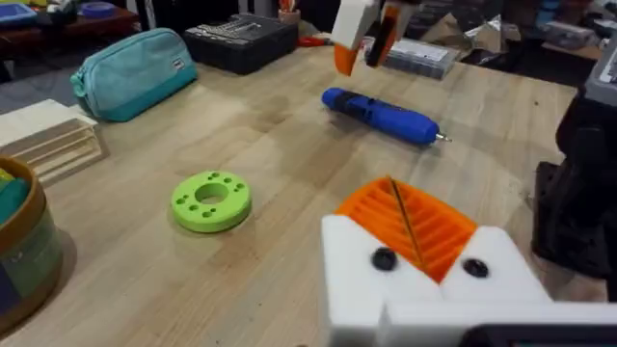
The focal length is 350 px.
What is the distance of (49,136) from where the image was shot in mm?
434

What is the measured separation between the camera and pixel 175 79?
641 mm

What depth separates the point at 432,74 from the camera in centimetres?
77.4

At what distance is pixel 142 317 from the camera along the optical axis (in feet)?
0.99

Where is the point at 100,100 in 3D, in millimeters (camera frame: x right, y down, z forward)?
(-304, -113, 521)

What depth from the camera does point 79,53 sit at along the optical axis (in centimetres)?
136.4

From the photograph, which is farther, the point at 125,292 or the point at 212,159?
the point at 212,159

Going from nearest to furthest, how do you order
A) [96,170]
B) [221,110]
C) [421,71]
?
1. [96,170]
2. [221,110]
3. [421,71]

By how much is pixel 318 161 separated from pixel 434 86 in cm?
38.7

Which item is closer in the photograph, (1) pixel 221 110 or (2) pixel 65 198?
(2) pixel 65 198

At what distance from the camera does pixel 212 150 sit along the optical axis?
0.51 meters

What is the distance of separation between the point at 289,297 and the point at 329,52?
69.4cm

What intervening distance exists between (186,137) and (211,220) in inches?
8.14

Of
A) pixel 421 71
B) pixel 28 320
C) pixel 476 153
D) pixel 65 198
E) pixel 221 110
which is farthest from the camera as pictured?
pixel 421 71

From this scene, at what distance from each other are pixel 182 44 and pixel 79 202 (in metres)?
0.39

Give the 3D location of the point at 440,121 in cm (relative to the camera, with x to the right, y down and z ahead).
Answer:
(23.6, -9.7, 61.6)

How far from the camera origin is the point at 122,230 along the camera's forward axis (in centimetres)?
37.6

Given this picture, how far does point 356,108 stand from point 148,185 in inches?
13.18

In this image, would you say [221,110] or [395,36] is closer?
[395,36]

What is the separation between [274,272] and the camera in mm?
346

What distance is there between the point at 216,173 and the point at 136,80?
0.848ft

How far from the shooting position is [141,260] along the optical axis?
34.7 cm

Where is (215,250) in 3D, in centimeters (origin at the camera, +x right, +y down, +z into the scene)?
(-9.3, 7.6, 36.3)
